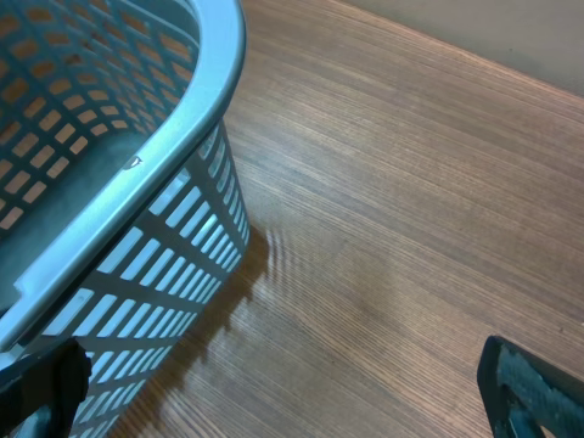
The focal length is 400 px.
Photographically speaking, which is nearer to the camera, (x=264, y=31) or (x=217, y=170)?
(x=217, y=170)

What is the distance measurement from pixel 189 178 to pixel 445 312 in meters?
0.294

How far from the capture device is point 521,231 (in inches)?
15.91

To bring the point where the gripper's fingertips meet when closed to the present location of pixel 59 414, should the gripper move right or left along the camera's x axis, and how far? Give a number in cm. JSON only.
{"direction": "left", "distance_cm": 4.8}

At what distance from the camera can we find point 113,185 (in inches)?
5.75

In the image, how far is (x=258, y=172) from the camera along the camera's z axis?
46.4 cm

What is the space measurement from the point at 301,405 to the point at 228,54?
324 millimetres

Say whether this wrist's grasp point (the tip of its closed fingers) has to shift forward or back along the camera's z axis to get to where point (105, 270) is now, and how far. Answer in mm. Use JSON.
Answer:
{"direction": "forward", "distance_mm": 91}

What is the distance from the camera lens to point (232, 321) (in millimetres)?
406

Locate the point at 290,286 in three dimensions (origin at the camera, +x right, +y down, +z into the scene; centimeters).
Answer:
(-0.2, 7.0, 41.2)

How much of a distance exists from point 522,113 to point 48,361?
506mm

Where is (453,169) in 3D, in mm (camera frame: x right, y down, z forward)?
(177, -54, 436)

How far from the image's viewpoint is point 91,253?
5.54 inches

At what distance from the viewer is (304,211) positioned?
0.440 metres

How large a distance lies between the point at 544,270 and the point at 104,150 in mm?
488

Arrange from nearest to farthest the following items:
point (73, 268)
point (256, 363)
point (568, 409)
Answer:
point (568, 409) < point (73, 268) < point (256, 363)

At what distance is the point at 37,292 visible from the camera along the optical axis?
0.441 ft

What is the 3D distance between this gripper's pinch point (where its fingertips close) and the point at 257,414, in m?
0.318

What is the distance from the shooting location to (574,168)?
42.1 cm

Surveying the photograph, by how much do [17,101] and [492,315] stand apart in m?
0.493

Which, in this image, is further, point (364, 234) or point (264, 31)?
point (264, 31)

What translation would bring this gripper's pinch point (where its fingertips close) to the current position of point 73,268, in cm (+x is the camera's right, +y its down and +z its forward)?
(-7.5, -1.6, 4.3)

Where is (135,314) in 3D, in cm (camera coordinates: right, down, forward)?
(-9.8, 6.0, 24.3)

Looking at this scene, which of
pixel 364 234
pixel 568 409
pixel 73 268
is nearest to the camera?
pixel 568 409

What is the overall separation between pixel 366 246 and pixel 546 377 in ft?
1.140

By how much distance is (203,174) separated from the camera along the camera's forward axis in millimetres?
215
